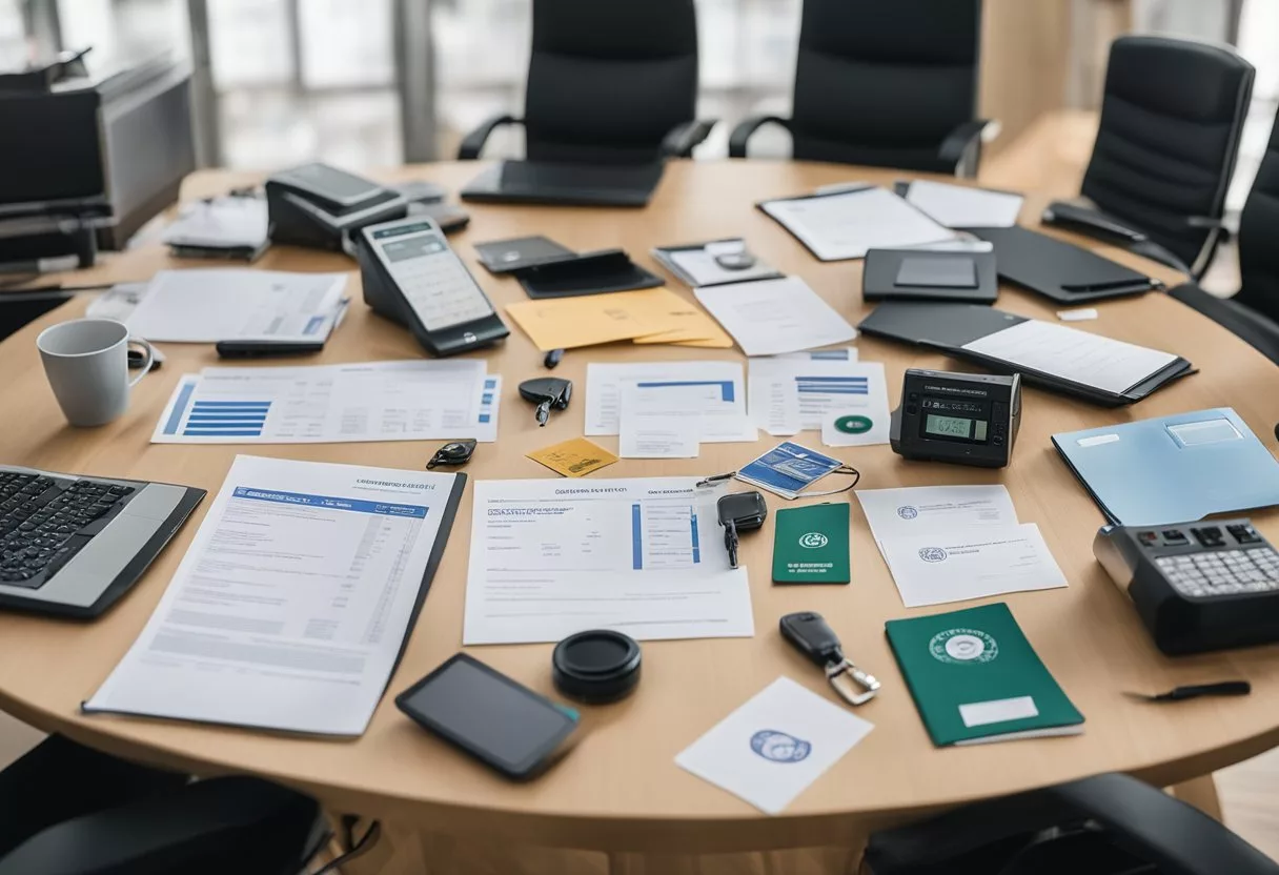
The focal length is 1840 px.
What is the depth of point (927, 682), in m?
1.359
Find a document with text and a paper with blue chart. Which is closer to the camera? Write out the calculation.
Document with text: at (290, 598), depth: about 144.1 cm
Paper with blue chart: at (332, 404), depth: about 172.5 cm
Comparison: 144.1 < 172.5
Answer: document with text
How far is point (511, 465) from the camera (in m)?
1.621
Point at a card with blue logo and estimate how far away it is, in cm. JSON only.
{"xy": [775, 745], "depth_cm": 131.2}
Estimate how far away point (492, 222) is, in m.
2.206
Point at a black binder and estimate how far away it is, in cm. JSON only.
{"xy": [987, 323], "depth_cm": 185.8}
